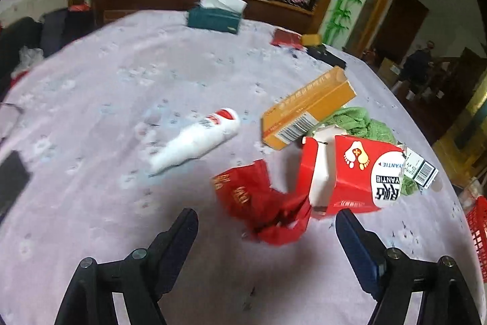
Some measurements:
Cropping in from just one edge, from which edge, top or bottom, would the crumpled red wrapper survive longer than the white tube?
A. top B. bottom
A
Suppose the white tube and the crumpled red wrapper traded spots. Would the white tube then be farther from the camera than the crumpled red wrapper?
A. no B. yes
A
